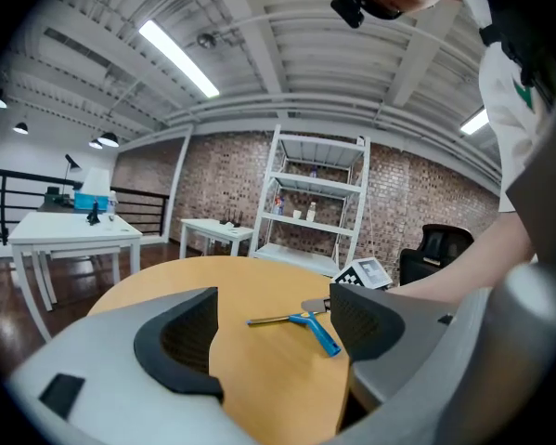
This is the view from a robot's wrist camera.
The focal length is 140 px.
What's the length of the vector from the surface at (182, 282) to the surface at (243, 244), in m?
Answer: About 1.75 metres
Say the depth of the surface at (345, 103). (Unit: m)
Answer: About 1.58 metres
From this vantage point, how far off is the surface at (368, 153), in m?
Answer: About 1.16 metres
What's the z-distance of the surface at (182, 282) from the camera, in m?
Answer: About 0.44 metres
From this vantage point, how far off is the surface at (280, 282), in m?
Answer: About 0.65 metres
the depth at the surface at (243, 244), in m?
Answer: About 2.17 metres
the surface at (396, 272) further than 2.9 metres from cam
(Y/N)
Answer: N
